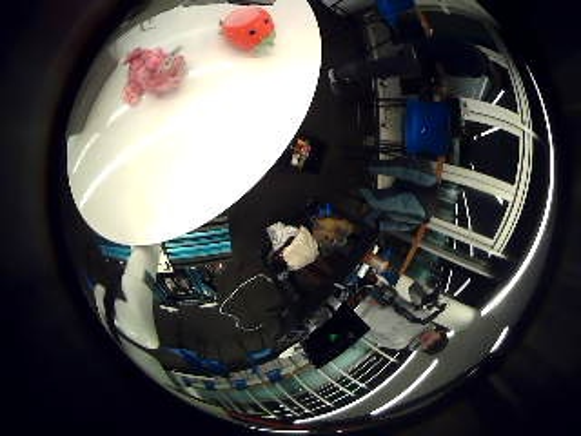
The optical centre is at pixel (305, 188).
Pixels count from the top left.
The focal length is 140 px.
Operator: dist the point at x=289, y=238 to the point at x=336, y=86? Round it. Say it as you would aloud.
Robot: one hundred sixty-six centimetres
Operator: Taking 38 centimetres as the threshold, is the point at x=235, y=128 beyond it from the camera? (yes/no)
Robot: no
Operator: Please compute the straight-line distance between the point at x=324, y=222 and the point at x=394, y=198. Round it. Say it as you would aloud.
Robot: sixty-two centimetres
Operator: I want to know how far the point at x=233, y=180 is from the point at x=235, y=128. Round it. Say it as you would aloud.
Robot: thirteen centimetres
Operator: camera to the point at x=324, y=222 distance pls
Round it. Say it as you would aloud.
Robot: one hundred five centimetres
